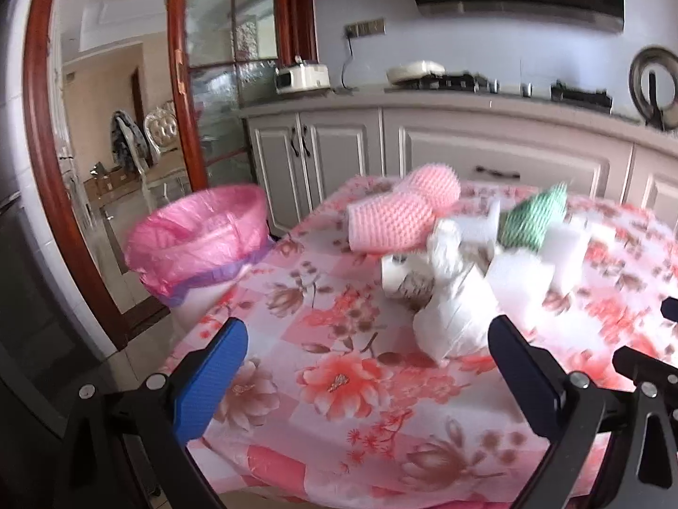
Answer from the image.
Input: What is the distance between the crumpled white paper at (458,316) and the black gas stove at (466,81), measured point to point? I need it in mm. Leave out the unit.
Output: 882
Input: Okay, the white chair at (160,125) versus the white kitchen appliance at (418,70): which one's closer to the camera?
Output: white kitchen appliance
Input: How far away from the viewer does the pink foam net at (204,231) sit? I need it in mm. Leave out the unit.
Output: 327
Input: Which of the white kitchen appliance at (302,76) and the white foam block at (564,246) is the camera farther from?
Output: white kitchen appliance
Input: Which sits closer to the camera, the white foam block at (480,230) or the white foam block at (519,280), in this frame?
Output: white foam block at (519,280)
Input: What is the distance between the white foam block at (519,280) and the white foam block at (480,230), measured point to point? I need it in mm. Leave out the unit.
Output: 103
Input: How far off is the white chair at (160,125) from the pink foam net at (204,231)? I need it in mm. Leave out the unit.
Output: 3512
